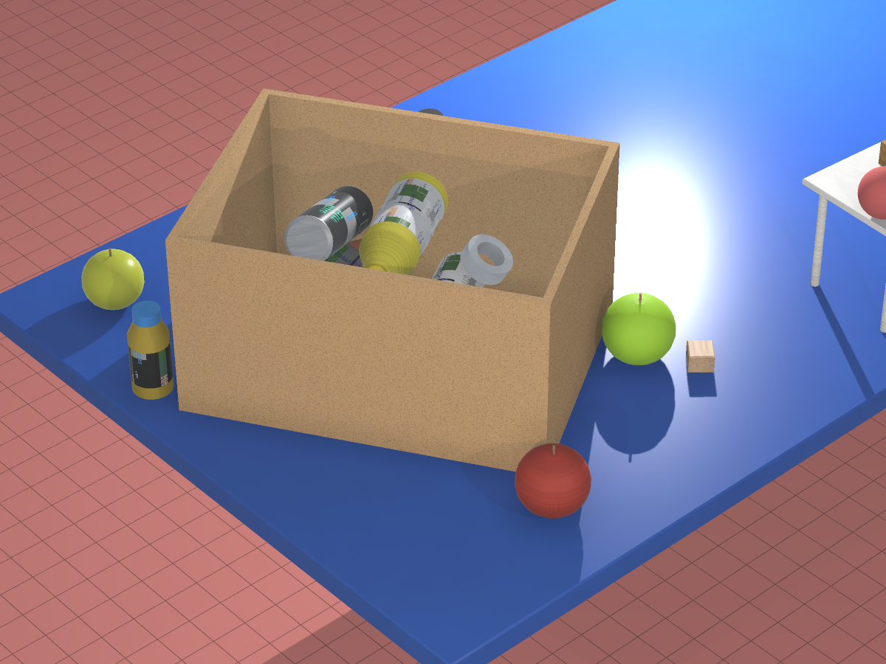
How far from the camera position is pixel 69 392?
408.4cm

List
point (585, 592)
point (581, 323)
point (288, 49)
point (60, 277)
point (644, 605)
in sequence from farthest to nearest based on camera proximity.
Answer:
point (288, 49), point (644, 605), point (60, 277), point (581, 323), point (585, 592)

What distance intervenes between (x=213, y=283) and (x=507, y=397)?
31.9 centimetres

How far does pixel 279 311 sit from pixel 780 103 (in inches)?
34.55

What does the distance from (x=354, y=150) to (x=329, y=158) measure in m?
0.033

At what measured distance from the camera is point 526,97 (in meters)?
3.270

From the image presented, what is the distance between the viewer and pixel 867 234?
9.942ft

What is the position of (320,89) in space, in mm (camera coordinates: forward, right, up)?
(4791, -223, 443)

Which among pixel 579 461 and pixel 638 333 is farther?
pixel 638 333

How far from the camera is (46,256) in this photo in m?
4.375

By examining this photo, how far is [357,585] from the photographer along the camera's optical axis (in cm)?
255.8

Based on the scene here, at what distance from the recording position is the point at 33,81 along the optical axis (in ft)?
15.801

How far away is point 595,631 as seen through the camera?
365.3 cm

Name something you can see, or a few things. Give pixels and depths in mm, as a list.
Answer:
- bottle (404, 224): 2732 mm

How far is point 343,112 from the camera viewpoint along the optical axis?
9.350 feet

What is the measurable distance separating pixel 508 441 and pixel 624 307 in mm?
227

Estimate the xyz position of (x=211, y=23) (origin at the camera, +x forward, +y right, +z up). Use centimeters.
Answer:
(497.9, -43.9, 58.5)

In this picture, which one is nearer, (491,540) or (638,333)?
(491,540)
